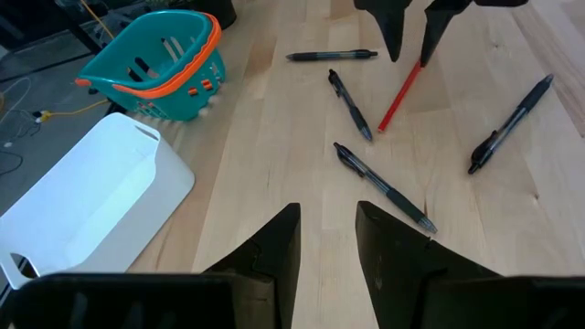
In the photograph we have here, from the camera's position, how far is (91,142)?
15.11 inches

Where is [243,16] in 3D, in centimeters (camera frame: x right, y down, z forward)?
(-10.5, -30.9, 60.2)

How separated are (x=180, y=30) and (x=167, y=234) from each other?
13.57 inches

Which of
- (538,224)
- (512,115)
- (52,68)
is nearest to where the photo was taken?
(538,224)

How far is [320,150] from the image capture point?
34.9cm

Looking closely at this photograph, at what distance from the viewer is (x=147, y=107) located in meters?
0.456

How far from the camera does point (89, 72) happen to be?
47.6 centimetres

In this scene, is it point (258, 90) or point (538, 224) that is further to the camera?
point (258, 90)

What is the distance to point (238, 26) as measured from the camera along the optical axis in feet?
1.926

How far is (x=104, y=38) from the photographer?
3134mm

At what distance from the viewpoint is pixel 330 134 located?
357 mm

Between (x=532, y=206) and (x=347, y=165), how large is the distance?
0.165 meters

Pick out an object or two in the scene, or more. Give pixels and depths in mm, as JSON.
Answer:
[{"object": "pencil", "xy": [400, 93], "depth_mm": 355}]

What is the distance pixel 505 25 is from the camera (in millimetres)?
363

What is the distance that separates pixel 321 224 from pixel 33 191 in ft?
1.140

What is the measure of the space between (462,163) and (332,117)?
0.156m

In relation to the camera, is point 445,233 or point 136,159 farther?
point 136,159

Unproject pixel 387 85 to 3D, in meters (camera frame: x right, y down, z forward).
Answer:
(0.115, -0.104, 0.371)
